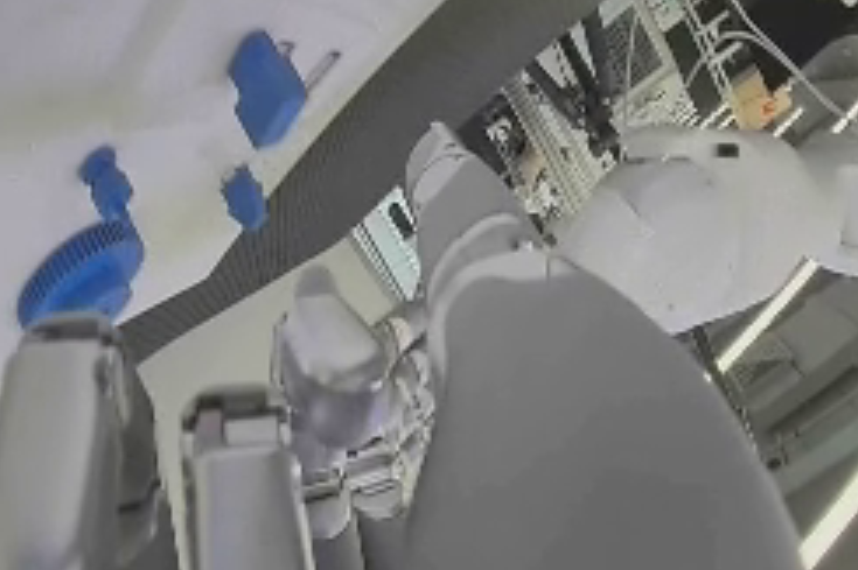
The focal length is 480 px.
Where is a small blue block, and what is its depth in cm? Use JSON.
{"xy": [271, 92], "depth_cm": 14.3}
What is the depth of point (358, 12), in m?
0.181
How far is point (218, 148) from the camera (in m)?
0.199
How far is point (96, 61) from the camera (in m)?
0.097
